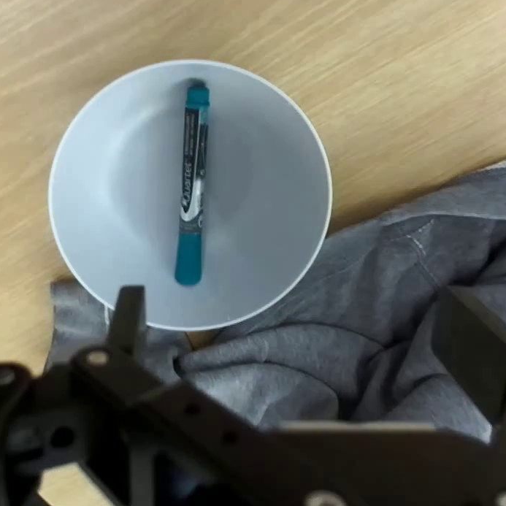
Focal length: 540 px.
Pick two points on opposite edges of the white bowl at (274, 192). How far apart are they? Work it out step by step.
Actual size ≈ 17.0 cm
Opposite edges: (61, 139), (319, 250)
Size in pixels = sqrt((319 - 61)^2 + (250 - 139)^2) = 281 px
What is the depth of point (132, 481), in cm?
9.9
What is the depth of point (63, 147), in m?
0.304
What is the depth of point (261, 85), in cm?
30.3
